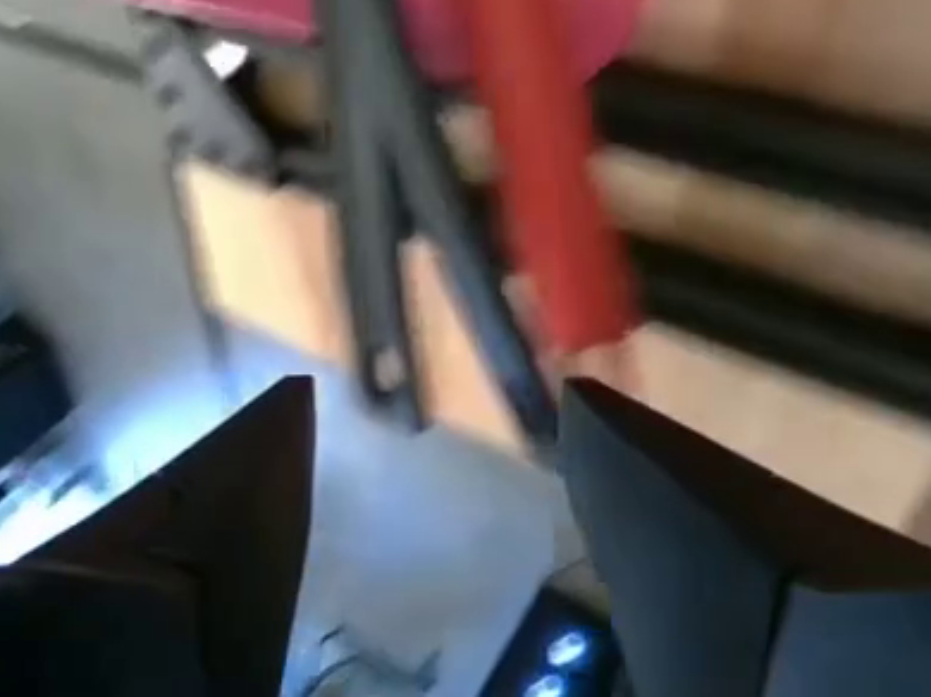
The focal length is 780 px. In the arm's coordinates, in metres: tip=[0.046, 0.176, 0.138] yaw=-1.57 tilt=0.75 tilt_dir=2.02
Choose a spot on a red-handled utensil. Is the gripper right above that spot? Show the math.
Red-handled utensil: at (519, 122)
Spot straight below the gripper: (751, 108)
Error right in the picture ≈ -0.025 m
Error up in the picture ≈ 0.015 m
Picture right, in the arm's axes = (cos(yaw), sin(yaw)) = (cos(-1.57), sin(-1.57)) = (0.001, -1.000)
Picture up, in the arm's axes = (-sin(yaw), cos(yaw)) = (1.000, 0.001)
Move = error right × picture right + error up × picture up = -0.025 × (0.001, -1.000) + 0.015 × (1.000, 0.001) = (0.015, 0.025) m
Target = tip + move = (0.046, 0.176) + (0.015, 0.025) = (0.061, 0.201) m
Distance to move = √(0.015² + 0.025²) = 0.029 m
Lined up (within 0.02 m)? 0.029 ≥ 0.02, so no
